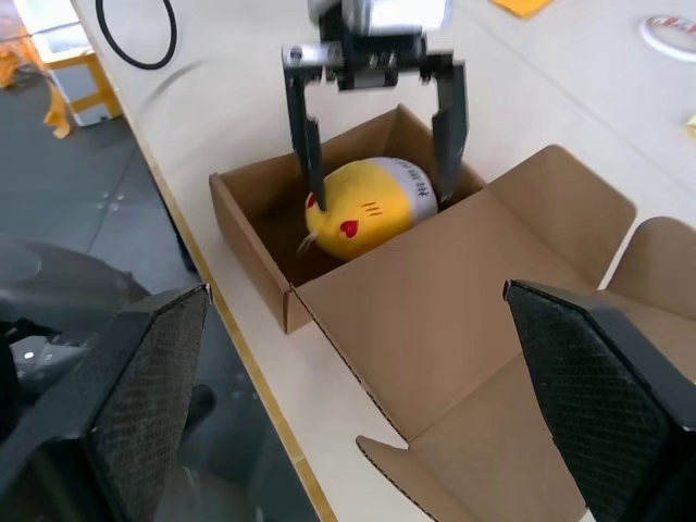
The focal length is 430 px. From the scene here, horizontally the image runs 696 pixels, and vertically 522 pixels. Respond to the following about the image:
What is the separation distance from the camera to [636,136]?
0.420 metres

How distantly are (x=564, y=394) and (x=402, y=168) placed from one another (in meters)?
0.217

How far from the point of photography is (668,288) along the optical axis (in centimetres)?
24.6

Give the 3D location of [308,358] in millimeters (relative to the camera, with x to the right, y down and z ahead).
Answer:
(-20, 61, 261)

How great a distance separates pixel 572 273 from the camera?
278 mm

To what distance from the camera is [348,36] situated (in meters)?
0.213

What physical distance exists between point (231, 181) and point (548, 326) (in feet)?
0.750

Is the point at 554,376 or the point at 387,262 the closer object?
the point at 554,376

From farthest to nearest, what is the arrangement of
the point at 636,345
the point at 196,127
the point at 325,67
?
1. the point at 196,127
2. the point at 325,67
3. the point at 636,345

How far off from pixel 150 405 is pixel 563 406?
72 millimetres

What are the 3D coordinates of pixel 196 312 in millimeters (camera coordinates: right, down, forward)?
(-32, 12, 93)

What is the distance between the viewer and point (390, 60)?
21.6 centimetres

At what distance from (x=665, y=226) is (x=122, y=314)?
282mm

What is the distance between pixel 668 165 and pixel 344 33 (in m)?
0.359

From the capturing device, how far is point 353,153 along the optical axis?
317mm

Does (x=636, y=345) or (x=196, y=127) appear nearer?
(x=636, y=345)

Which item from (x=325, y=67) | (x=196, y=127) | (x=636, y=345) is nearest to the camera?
(x=636, y=345)

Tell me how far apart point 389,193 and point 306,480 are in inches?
6.69

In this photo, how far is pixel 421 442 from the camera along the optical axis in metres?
0.209

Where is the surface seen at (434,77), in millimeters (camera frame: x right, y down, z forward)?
(52, -101, 239)

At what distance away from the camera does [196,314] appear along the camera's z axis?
0.093m

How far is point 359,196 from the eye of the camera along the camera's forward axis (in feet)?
0.856

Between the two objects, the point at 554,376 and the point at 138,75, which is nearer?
the point at 554,376
